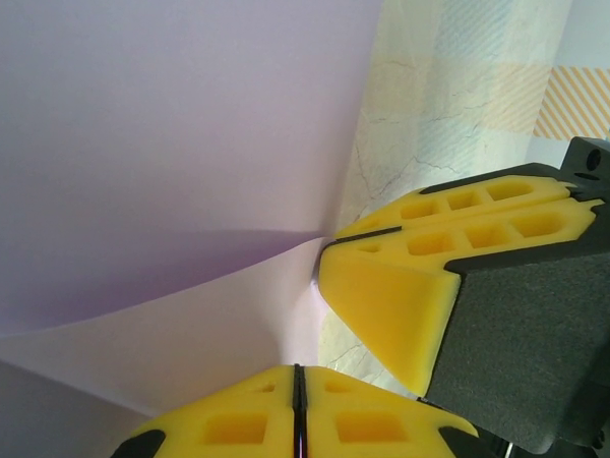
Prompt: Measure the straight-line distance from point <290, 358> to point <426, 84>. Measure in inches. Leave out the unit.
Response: 4.3

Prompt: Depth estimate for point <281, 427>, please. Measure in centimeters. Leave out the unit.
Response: 6.3

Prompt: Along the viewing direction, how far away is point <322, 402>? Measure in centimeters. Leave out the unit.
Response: 7.1

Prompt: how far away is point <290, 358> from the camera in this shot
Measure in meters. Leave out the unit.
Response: 0.122

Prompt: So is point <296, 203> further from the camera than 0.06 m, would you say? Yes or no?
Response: yes

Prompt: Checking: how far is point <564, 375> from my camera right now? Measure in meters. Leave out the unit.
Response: 0.086

